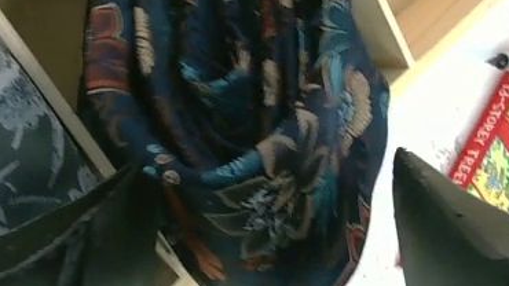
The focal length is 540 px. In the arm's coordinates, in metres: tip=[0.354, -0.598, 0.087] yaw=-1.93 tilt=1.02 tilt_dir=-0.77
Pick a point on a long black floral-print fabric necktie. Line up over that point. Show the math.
Long black floral-print fabric necktie: at (234, 81)
Where the gripper would land: (277, 165)
Offset right in the picture ≈ -0.016 m
Offset up in the picture ≈ 0.022 m
Picture right, in the arm's axes = (cos(yaw), sin(yaw)) = (cos(-1.93), sin(-1.93)) = (-0.352, -0.936)
Picture up, in the arm's axes = (-sin(yaw), cos(yaw)) = (0.936, -0.352)
Move = offset right × picture right + offset up × picture up = -0.016 × (-0.352, -0.936) + 0.022 × (0.936, -0.352) = (0.026, 0.007) m
Goal = tip + move = (0.354, -0.598) + (0.026, 0.007) = (0.380, -0.591) m
Length of the move = √(0.026² + 0.007²) = 0.027 m
Already lined up (within 0.02 m)? 0.027 ≥ 0.02, so no
